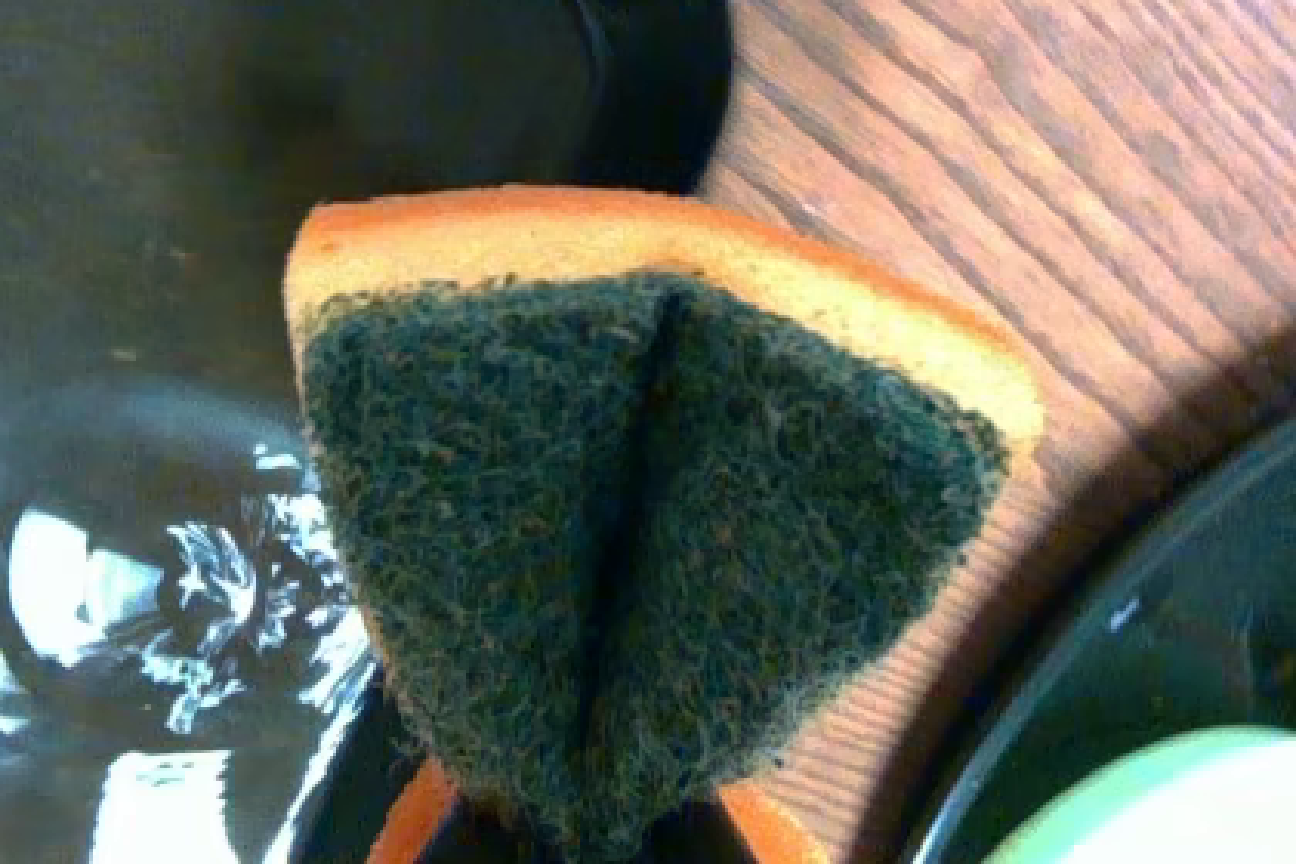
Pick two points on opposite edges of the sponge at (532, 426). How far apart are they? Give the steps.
Physical size ≈ 4.9 cm
Edge pixels: (306, 226), (834, 692)
Apparent size = √((834 − 306)² + (692 − 226)²) = 704 px
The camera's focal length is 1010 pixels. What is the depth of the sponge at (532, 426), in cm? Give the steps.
Distance = focal length × physical size ÷ apparent size = 1010 × 4.9 ÷ 704 = 7.0 cm
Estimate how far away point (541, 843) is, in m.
0.07
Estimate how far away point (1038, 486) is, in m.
0.23
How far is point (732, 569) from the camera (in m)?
0.07
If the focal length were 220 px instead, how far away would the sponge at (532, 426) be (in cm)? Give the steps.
Distance = focal length × physical size ÷ apparent size = 220 × 4.9 ÷ 704 = 1.5 cm
